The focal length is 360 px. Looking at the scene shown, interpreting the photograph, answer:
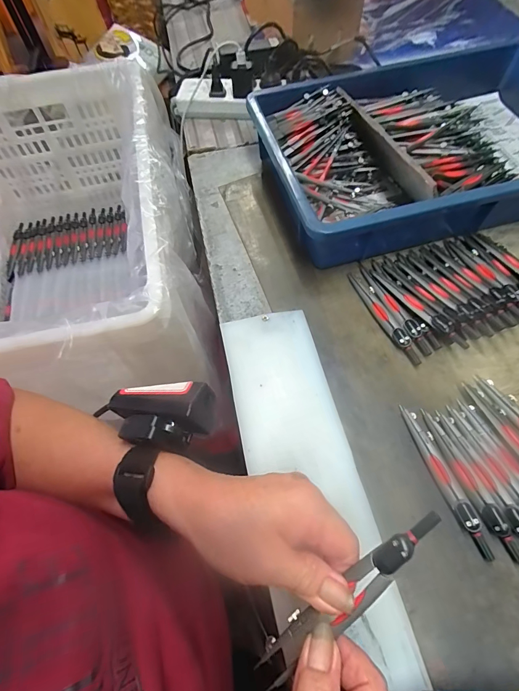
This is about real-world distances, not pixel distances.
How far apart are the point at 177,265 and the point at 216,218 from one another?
178mm

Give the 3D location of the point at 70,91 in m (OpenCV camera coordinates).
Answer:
(-0.289, -0.389, 0.547)

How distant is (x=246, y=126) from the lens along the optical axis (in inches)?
23.27

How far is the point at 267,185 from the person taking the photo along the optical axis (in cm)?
52.2

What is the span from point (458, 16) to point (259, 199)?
661 mm

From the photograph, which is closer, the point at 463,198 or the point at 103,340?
the point at 103,340

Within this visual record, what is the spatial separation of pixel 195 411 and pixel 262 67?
607 mm

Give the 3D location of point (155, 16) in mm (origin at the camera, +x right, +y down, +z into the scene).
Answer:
(-250, -793, 860)

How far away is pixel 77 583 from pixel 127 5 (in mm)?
1222

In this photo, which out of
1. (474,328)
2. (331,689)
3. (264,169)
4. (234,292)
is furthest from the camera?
(264,169)

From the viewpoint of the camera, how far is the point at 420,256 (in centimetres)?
42.7

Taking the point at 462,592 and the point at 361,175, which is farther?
the point at 361,175

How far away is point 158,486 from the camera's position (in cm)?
21.2

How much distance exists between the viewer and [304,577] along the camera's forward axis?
7.63 inches

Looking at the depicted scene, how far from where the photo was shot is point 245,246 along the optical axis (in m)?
0.459

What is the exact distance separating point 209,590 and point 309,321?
267 millimetres

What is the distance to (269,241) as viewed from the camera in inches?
18.03

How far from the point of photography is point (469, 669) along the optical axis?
251mm

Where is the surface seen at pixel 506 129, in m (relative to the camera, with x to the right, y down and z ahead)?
(0.375, -0.328, 0.542)

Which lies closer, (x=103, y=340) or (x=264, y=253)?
(x=103, y=340)

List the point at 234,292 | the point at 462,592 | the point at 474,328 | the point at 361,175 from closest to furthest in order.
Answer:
1. the point at 462,592
2. the point at 474,328
3. the point at 234,292
4. the point at 361,175

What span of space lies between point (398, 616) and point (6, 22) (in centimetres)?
277.3

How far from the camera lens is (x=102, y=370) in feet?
1.077
